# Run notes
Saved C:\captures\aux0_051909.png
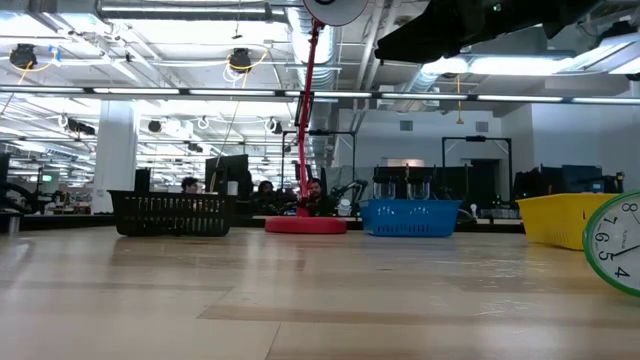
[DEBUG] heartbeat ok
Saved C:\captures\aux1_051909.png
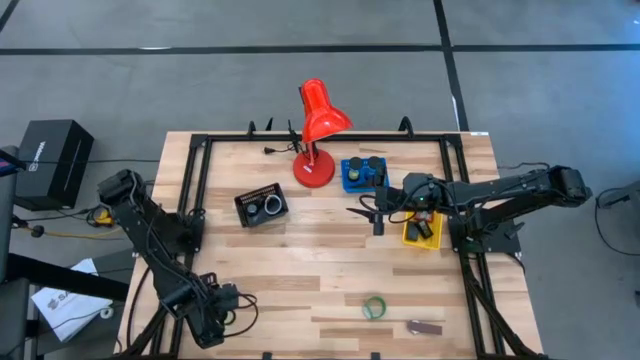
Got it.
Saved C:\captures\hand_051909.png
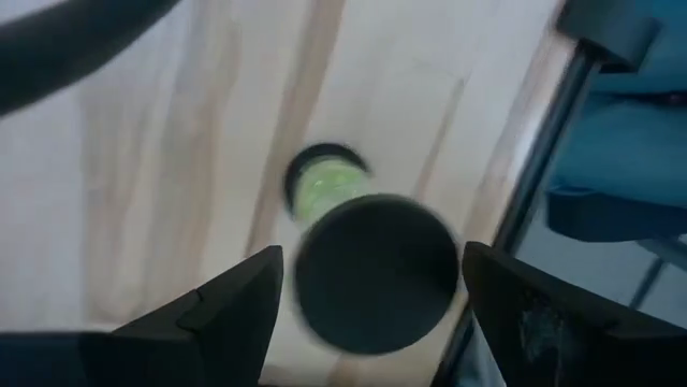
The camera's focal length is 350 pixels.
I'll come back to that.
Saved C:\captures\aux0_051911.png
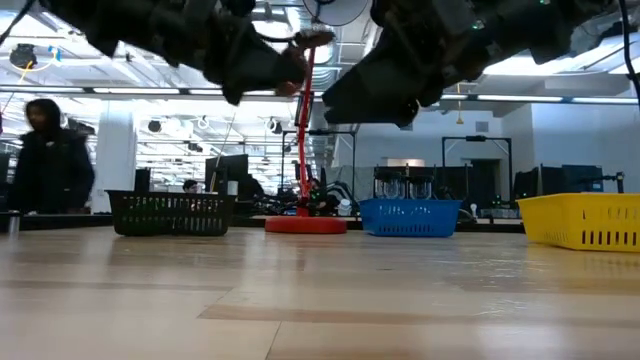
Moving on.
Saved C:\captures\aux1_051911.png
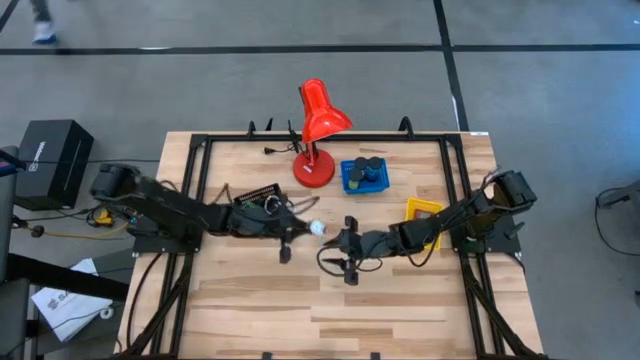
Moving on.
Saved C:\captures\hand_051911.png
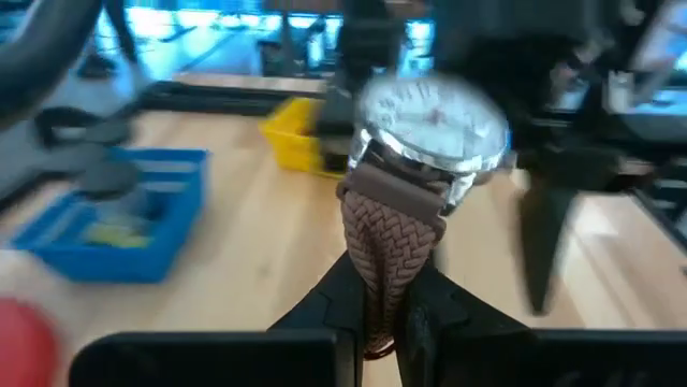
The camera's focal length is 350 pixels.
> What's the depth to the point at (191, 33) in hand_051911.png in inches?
158.4 inches
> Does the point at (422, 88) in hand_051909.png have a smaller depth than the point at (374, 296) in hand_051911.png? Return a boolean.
False
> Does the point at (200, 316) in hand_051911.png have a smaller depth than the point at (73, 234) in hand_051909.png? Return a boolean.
False
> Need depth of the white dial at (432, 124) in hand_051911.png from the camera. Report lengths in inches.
3.1 inches
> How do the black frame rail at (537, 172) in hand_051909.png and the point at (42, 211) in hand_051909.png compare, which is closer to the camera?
The point at (42, 211) in hand_051909.png
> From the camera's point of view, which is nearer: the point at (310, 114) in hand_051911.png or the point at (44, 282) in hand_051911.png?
The point at (44, 282) in hand_051911.png
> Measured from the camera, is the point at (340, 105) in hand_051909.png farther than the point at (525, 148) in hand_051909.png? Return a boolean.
False
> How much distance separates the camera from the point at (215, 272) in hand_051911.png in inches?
12.6 inches
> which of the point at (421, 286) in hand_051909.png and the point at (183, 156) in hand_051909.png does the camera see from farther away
The point at (183, 156) in hand_051909.png
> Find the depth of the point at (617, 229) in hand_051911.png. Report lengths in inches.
15.1 inches
